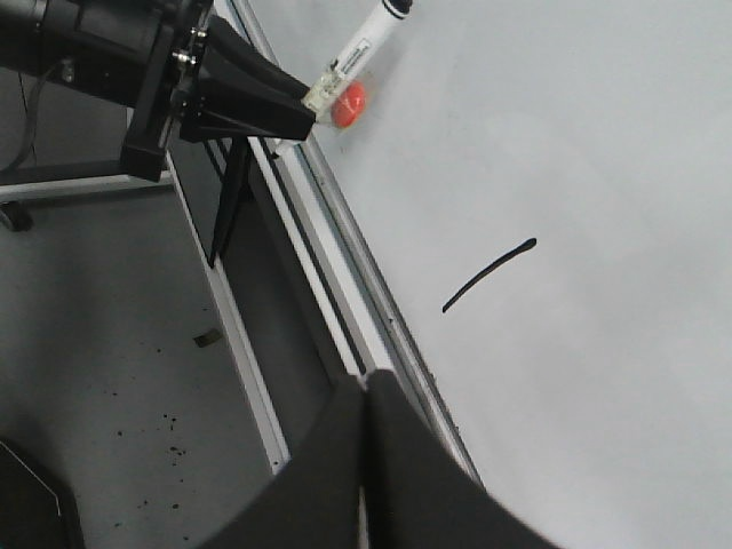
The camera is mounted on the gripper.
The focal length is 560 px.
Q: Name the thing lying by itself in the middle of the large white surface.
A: A thin black stick-like object is lying on the white surface.
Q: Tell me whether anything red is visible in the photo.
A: Yes, there is something red in view.
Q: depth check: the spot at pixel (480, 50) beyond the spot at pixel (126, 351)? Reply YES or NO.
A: NO.
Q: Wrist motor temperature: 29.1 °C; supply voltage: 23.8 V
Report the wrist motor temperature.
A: 29.1 °C
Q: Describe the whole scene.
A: A black gripper reaches in from the top left, with a white tube with a black end at its tips and a round red thing just beside it. A large white surface with a thin black stick on it fills the right side, bordered by metallic, rail-like edges. A dark grey floor with small bits of debris is visible on the left.
